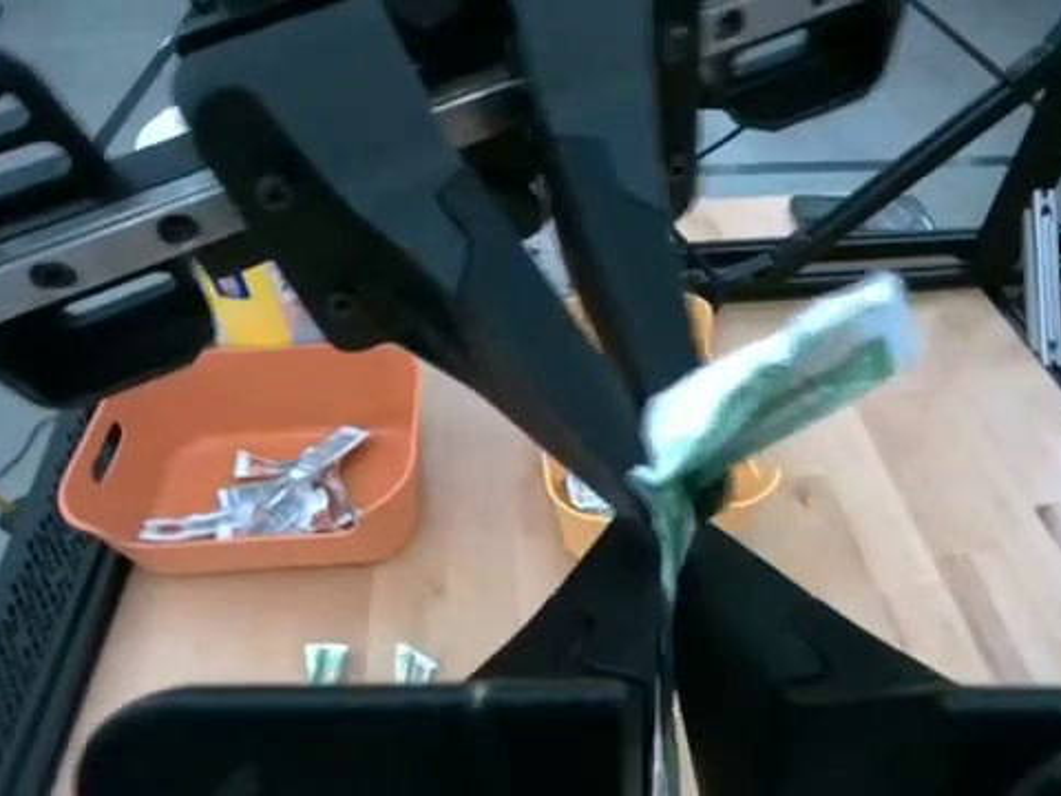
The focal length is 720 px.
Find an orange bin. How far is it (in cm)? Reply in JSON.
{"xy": [259, 399], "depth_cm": 51.4}
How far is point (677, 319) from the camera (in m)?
0.09
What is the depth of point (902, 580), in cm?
46.7
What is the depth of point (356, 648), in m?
0.43
